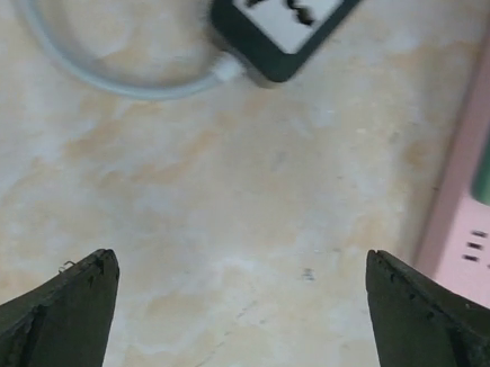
Q1. If you stood in front of the camera facing into its lens, which hand would be on the side of the slim pink power strip: left or right? Return JSON.
A1. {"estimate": "left"}

Q2. Suppose a robot drags the slim pink power strip a little to the right. Relative to the image, is that toward the centre or away from the centre? Return JSON.
A2. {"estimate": "away from the centre"}

